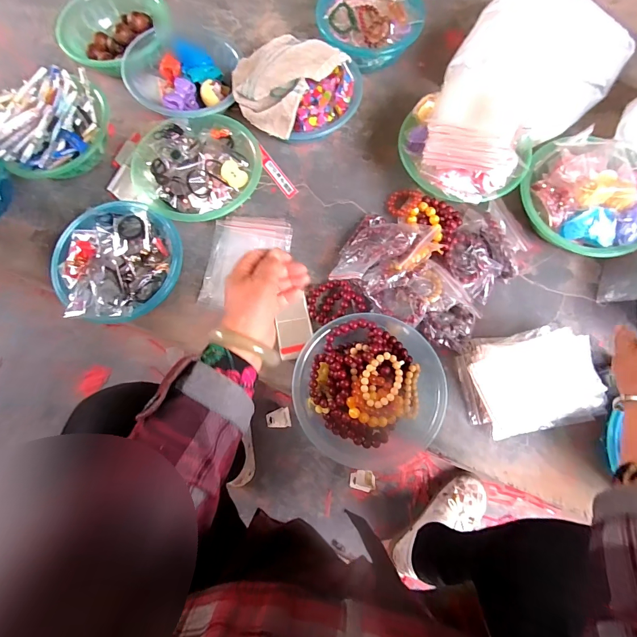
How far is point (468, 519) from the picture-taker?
0.673 m

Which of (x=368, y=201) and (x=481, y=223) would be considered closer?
(x=481, y=223)

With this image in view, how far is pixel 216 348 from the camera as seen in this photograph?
1.046 feet

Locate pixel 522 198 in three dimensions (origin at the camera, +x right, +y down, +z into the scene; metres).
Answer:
(0.370, -0.216, 0.624)

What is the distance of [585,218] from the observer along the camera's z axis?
0.581 m

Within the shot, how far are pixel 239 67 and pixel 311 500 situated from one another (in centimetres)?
91.0

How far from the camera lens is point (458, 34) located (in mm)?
798

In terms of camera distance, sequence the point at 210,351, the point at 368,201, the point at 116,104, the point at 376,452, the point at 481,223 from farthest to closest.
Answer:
the point at 116,104, the point at 368,201, the point at 481,223, the point at 376,452, the point at 210,351

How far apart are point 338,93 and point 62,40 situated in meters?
0.611

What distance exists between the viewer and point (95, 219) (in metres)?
0.605

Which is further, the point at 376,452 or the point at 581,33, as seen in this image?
the point at 581,33

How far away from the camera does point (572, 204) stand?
0.592 metres

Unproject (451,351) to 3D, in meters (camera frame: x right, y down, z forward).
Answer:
(0.235, 0.058, 0.608)

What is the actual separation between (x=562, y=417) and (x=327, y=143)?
0.673 m

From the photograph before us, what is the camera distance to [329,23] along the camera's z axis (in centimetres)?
72.4

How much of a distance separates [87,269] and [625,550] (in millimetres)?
761

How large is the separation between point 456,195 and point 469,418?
392mm

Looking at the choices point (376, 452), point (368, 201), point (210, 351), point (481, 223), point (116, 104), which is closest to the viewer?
point (210, 351)

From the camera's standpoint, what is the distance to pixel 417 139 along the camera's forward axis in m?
0.645

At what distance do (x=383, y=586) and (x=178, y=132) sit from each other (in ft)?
2.584

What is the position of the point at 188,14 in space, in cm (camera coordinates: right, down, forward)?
(-31.4, -73.5, 83.3)

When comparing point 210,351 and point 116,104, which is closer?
point 210,351

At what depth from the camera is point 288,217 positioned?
69.2cm
